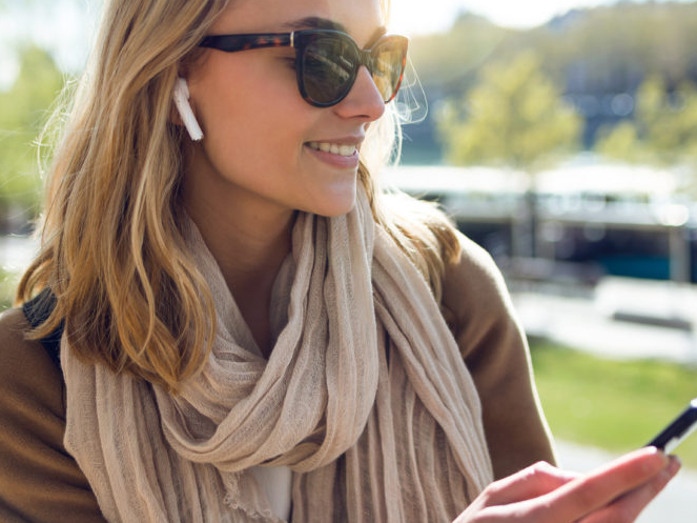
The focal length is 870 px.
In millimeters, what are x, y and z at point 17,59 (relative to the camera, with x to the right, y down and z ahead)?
(-6098, -3721, 16196)

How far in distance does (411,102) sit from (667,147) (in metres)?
15.5

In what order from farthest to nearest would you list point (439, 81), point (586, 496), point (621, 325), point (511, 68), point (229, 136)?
point (439, 81) > point (511, 68) > point (621, 325) > point (229, 136) > point (586, 496)

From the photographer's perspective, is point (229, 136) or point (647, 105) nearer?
point (229, 136)

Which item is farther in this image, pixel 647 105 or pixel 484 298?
pixel 647 105

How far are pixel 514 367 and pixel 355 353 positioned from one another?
0.34 m

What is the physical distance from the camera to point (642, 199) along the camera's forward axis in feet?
85.9

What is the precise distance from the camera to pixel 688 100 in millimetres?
16868

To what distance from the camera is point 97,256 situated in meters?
1.53

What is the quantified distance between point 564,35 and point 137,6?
4784 cm

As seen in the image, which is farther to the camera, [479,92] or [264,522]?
[479,92]

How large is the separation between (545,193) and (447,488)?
1030 inches

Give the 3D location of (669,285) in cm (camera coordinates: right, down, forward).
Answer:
(734, 55, 1976)

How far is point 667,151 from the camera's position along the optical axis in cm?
1658

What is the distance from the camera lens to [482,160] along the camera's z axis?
57.9 feet

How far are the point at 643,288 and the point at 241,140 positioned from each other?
17757 millimetres

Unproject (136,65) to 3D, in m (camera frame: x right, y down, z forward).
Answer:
(-0.35, -0.32, 1.45)

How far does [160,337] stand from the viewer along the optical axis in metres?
1.45

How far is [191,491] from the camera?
1489mm

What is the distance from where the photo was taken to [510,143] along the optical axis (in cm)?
1729

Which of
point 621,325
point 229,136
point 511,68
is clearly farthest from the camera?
point 511,68

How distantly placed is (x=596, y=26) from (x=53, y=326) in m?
47.8

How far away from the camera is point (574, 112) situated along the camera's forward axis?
18138 mm
